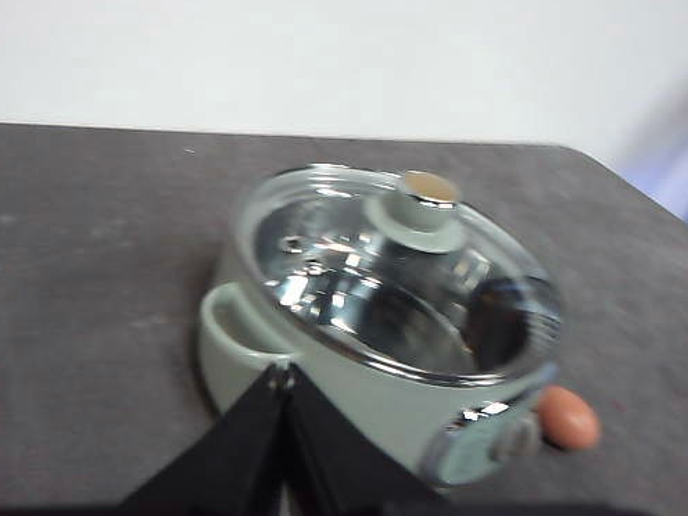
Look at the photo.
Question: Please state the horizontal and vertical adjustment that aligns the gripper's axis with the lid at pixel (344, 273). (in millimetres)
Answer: right: 53 millimetres, down: 130 millimetres

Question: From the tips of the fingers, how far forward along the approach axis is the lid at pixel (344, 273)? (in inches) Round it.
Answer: roughly 15 inches

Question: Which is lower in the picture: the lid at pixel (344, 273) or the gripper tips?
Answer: the gripper tips

